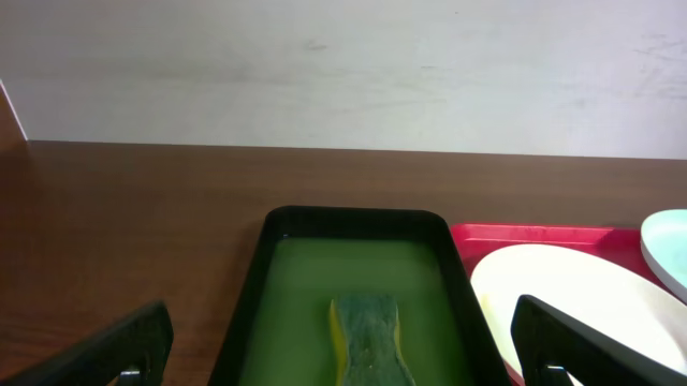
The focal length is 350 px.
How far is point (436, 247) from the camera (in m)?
0.376
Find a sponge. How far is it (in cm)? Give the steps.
Position in the image: (363, 314)
Edges: (334, 345), (398, 338)
Apparent size = √((398 - 334)² + (345 - 338)²) = 64 px
Physical size ≈ 4.8 cm
Distance from the camera = focal length · physical size / apparent size = 350 · 4.8 / 64 = 26.2 cm
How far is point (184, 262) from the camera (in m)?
0.355
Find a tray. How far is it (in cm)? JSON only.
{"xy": [333, 251], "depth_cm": 37.2}
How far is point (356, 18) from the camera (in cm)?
51.6
